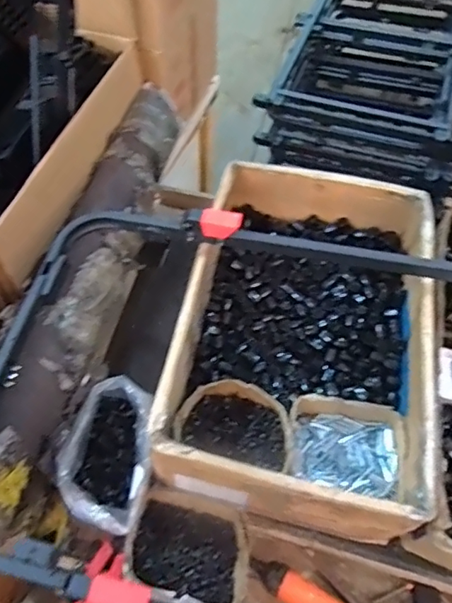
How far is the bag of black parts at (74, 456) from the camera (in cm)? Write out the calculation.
Edges: (130, 380), (82, 522)
Physical span ≈ 21.6 cm
Span in pixels = √((130 − 82)² + (522 − 380)²) = 150 px
Focal length ≈ 520 px
Distance = focal length × physical span / span in pixels = 520 × 21.6 / 150 = 74.9 cm
